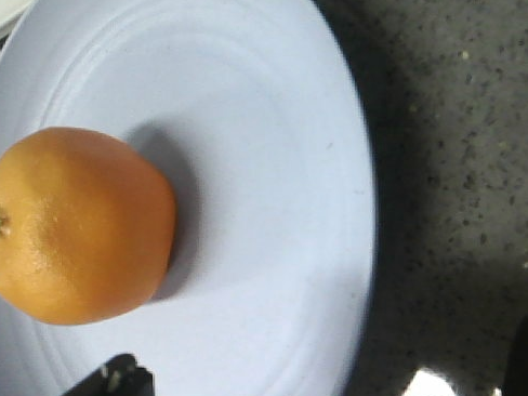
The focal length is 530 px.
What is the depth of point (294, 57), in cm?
18.1
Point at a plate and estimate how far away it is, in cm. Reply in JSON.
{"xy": [228, 88], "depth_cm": 21.0}
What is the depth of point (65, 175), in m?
0.182
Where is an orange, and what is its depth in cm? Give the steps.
Pixel: (77, 211)
Edge pixels: (76, 129), (76, 322)
Span in pixels = 322 - 129 = 193 px
Actual span ~ 7.0 cm
Depth = focal length * actual span / span in pixels = 530 * 7.0 / 193 = 19.2 cm
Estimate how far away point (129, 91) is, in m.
0.240
